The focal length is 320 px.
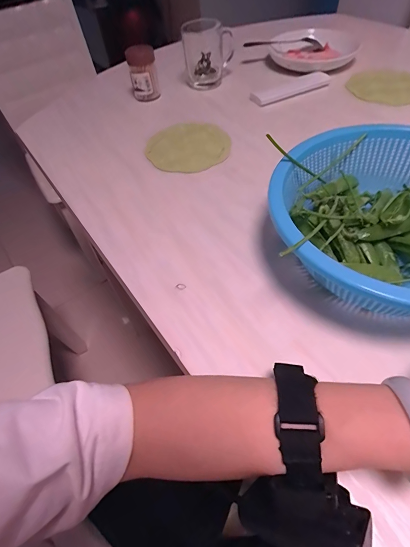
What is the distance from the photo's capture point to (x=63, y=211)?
111.3 cm

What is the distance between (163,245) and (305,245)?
0.542 ft

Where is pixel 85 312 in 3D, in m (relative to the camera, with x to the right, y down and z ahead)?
(-0.523, 0.172, 1.411)

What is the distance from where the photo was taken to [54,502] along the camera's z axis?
185 mm

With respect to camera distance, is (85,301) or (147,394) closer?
(147,394)

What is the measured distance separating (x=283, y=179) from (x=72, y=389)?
25.3 cm

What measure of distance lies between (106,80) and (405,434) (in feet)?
2.697

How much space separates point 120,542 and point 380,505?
320 millimetres

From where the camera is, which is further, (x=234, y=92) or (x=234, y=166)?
(x=234, y=92)

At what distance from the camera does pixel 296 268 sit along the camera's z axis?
333mm

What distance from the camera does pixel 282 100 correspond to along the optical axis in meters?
0.568

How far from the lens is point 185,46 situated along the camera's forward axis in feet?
1.913

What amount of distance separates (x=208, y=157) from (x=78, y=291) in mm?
1051

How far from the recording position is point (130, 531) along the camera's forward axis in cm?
38.4

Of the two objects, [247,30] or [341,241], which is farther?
[247,30]

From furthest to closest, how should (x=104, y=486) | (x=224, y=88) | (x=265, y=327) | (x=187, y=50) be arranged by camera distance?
(x=224, y=88), (x=187, y=50), (x=265, y=327), (x=104, y=486)

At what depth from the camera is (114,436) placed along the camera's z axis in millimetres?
203

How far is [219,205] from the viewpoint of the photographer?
39.8cm

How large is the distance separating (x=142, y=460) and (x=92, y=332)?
1.354m

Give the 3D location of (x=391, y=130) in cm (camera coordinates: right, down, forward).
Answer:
(19.7, -15.1, 34.0)

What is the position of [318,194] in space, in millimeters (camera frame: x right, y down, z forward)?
(115, -79, 324)

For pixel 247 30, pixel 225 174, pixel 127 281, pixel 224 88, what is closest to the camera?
pixel 127 281

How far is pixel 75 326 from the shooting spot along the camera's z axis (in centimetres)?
141.8
